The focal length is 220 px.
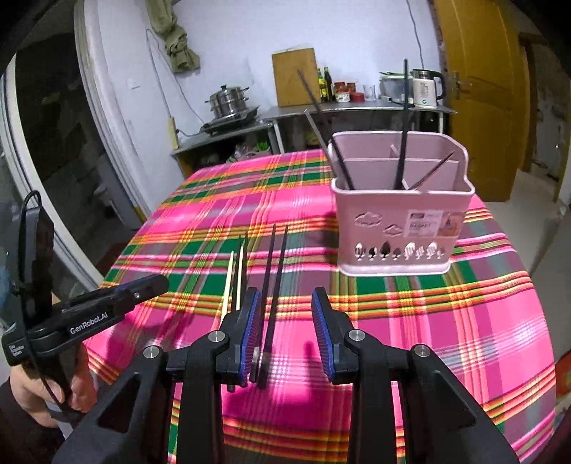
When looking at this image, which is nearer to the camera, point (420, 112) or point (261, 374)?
point (261, 374)

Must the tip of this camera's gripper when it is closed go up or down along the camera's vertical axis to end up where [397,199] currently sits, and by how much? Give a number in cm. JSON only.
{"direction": "up", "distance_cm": 7.2}

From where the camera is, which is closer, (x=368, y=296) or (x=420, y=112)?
(x=368, y=296)

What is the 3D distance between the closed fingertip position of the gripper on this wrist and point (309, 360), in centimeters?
9.9

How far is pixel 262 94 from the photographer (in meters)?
1.41

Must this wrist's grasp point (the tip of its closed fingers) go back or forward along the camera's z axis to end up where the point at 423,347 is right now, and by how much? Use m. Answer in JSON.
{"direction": "back", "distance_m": 0.064}

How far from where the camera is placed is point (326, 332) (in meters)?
0.08

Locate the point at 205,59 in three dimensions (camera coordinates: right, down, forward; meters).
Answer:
(-0.624, -1.431, 1.219)

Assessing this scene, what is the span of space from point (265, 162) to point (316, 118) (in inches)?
40.68

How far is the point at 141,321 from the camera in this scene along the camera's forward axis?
0.26 m

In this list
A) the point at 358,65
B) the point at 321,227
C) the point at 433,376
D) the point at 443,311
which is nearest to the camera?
the point at 433,376

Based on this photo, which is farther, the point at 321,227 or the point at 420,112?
the point at 420,112

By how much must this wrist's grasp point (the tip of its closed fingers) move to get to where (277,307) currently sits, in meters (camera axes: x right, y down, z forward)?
(-0.009, 0.040, 0.111)

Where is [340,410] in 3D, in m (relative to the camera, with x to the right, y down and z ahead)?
(0.048, 0.146, 0.142)

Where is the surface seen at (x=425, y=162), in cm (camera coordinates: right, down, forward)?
(14.9, -8.1, 18.6)

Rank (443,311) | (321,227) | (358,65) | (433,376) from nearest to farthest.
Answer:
1. (433,376)
2. (443,311)
3. (321,227)
4. (358,65)

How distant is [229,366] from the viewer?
0.217 feet

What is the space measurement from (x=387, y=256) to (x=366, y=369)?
0.19 metres

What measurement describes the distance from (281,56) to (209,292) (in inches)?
64.67

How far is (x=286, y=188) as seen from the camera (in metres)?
0.44

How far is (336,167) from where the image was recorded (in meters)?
0.21

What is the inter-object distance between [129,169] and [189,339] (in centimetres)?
129.7

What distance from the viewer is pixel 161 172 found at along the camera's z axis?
4.109ft

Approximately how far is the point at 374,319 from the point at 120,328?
358mm

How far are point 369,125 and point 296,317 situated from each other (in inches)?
61.42

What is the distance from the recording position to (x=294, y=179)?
462 mm

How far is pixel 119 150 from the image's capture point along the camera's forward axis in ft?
3.13
